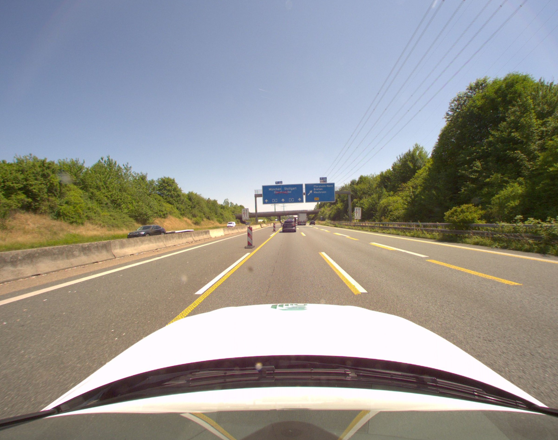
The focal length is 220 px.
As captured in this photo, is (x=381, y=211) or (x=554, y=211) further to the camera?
(x=381, y=211)

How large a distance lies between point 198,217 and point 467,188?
229ft

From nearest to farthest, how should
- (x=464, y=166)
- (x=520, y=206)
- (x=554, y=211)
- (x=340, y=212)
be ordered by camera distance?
(x=554, y=211) < (x=520, y=206) < (x=464, y=166) < (x=340, y=212)

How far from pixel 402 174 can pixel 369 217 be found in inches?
381

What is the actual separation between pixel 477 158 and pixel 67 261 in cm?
2954

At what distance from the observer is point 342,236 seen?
810 inches

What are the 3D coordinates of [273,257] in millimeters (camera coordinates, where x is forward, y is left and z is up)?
(9257, 212, -1547)

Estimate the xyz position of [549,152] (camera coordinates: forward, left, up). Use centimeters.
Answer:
(1296, -1632, 403)

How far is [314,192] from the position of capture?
5033 cm

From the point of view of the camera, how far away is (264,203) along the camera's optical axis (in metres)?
50.8

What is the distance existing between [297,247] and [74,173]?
4311 cm

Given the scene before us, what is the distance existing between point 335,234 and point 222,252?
50.6 ft

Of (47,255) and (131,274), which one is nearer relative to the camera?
(131,274)

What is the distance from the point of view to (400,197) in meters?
33.5

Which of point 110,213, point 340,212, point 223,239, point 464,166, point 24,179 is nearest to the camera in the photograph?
point 223,239

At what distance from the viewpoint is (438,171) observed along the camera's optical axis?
1074 inches

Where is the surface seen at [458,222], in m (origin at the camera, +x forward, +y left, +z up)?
(14.20, -11.67, -0.13)

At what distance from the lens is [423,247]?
1205cm

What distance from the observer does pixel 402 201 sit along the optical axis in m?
32.8

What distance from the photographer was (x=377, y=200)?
133 ft

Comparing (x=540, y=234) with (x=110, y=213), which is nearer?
(x=540, y=234)

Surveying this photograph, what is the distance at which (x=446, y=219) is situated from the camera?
49.5ft

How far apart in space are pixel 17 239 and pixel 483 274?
124 ft
